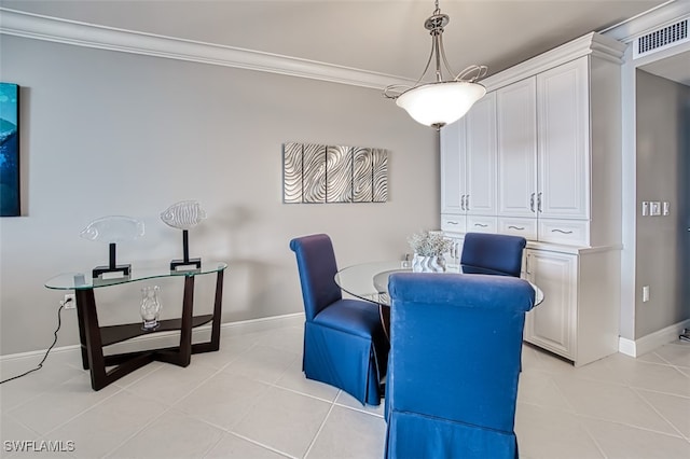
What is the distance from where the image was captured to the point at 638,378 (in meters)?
2.20

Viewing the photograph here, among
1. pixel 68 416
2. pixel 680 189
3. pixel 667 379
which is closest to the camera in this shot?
pixel 68 416

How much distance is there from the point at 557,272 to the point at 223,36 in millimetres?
3132

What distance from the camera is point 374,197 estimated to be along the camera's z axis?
346cm

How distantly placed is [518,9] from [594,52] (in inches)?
26.2

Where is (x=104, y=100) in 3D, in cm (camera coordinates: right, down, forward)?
(-186, -99, 255)

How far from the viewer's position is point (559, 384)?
2156 mm

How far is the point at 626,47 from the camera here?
98.6 inches

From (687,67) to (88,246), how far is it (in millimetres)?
4725

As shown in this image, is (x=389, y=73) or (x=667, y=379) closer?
(x=667, y=379)

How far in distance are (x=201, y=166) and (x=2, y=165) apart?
127cm

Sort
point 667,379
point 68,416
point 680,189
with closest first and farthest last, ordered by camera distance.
1. point 68,416
2. point 667,379
3. point 680,189

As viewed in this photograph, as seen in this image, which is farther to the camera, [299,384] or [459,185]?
[459,185]

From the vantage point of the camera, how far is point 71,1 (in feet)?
7.05

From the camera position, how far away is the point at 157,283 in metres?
2.77

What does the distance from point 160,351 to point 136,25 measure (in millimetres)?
2425

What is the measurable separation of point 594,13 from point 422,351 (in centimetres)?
264

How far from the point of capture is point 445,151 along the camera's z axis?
3646 mm

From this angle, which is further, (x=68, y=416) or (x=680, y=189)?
(x=680, y=189)

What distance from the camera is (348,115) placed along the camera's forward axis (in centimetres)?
334

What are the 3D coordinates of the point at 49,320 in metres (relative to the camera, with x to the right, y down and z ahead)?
(-2.23, 0.69, 2.49)

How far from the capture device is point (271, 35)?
257 centimetres

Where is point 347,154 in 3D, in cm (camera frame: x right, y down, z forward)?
(3, -75, 331)
